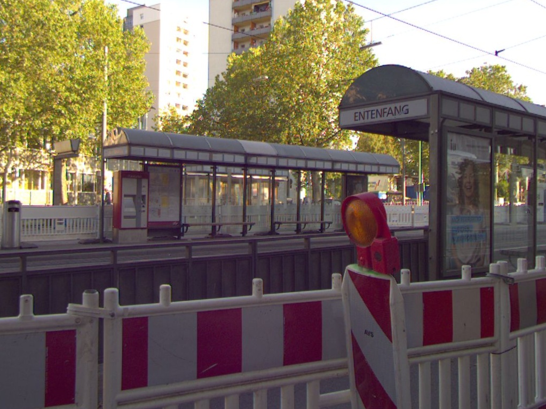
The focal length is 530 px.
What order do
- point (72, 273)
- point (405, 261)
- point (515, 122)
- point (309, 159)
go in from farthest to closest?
point (309, 159) → point (72, 273) → point (515, 122) → point (405, 261)

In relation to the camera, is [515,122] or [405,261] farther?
[515,122]

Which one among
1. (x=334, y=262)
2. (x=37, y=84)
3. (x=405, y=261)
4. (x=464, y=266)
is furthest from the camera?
(x=37, y=84)

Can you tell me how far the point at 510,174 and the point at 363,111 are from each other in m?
2.54

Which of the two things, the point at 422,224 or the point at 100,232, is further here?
the point at 100,232

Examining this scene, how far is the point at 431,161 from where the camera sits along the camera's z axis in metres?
6.98

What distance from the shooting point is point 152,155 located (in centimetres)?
1491

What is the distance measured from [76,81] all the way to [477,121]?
30.2 m

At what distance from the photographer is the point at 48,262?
10.6 meters

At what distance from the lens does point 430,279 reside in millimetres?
6980

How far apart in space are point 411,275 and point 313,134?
42.7m

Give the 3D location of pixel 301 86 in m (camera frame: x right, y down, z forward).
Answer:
(2.25, -9.23, 42.82)

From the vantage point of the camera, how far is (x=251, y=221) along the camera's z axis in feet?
61.5

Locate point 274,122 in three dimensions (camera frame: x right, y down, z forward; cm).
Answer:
(7, -666, 4448)

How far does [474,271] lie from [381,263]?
6.62 feet

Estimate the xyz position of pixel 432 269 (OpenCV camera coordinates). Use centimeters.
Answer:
(200, 79, 700)

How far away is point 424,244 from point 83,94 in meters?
29.8

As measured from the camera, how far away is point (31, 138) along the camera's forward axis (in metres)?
39.2

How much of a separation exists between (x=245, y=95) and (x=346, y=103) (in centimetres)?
4468

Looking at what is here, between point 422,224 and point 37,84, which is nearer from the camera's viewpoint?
point 422,224

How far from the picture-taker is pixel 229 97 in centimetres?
5590

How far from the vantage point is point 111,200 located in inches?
562

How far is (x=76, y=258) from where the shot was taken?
441 inches
